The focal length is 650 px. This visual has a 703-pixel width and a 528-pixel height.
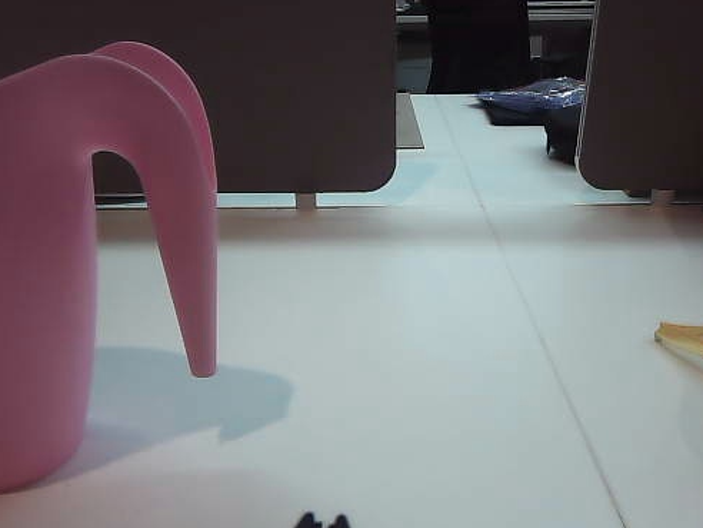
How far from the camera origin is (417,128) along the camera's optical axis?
3.602 feet

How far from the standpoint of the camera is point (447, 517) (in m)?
0.315

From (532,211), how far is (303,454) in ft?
1.502

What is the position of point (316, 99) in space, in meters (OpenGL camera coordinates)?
(-0.036, 0.170, -0.683)

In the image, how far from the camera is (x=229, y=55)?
2.186ft

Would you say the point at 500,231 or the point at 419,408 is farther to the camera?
the point at 500,231

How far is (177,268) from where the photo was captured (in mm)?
320

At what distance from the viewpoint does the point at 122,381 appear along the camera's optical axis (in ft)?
1.430

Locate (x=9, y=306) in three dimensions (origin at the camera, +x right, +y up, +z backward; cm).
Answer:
(-15.1, -1.9, -29.8)

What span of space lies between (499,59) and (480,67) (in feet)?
0.273

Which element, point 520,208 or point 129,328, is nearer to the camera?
point 129,328

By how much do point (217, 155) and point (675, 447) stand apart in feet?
1.738

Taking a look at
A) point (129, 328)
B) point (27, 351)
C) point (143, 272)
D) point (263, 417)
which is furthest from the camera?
point (143, 272)

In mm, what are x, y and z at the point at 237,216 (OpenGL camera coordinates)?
(-125, 52, -726)

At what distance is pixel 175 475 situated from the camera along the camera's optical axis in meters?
0.350

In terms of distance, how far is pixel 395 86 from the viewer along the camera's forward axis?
0.677 metres

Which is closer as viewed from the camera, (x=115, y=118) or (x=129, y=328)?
(x=115, y=118)

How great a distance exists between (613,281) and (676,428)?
0.671 feet

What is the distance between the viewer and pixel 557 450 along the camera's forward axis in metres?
0.356

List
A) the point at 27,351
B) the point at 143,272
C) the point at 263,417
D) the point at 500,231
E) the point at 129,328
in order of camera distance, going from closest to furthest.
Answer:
the point at 27,351 < the point at 263,417 < the point at 129,328 < the point at 143,272 < the point at 500,231

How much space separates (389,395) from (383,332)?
0.080 m

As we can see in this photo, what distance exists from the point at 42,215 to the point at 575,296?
0.399 metres

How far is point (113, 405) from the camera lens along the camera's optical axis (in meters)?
0.411
